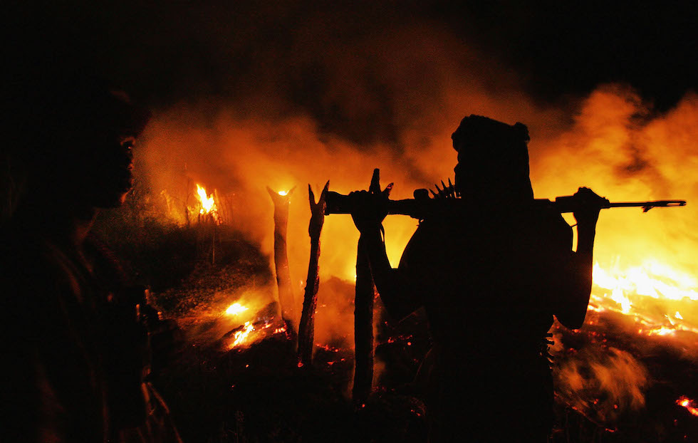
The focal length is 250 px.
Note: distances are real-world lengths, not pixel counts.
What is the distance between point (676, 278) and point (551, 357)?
20.0m

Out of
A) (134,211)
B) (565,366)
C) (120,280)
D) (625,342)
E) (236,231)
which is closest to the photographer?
(120,280)

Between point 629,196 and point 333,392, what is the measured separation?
59.5 feet

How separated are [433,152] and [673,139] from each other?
1153 cm

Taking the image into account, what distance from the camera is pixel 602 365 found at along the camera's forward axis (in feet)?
28.7

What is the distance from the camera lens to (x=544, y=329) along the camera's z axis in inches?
81.4

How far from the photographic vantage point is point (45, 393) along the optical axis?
1121 millimetres

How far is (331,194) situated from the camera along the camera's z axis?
8.38 ft

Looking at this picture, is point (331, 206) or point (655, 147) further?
point (655, 147)

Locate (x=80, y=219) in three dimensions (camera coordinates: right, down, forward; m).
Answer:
(-1.71, -0.02, 1.62)

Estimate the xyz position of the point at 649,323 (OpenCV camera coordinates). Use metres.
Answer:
(14.26, 4.84, 12.06)

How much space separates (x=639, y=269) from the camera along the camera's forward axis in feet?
49.5

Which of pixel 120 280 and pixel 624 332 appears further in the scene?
pixel 624 332

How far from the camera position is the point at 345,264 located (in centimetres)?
2091

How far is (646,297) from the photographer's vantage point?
14.1 metres

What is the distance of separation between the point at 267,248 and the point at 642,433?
857 inches

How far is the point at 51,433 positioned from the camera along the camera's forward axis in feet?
3.63

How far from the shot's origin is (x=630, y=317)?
503 inches

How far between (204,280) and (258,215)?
9597mm

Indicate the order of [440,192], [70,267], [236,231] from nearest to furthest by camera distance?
[70,267] → [440,192] → [236,231]

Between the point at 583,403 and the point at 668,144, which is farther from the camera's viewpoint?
the point at 668,144

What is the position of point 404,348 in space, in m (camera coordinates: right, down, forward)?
(2.05, 4.73, 9.47)

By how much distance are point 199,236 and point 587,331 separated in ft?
81.1
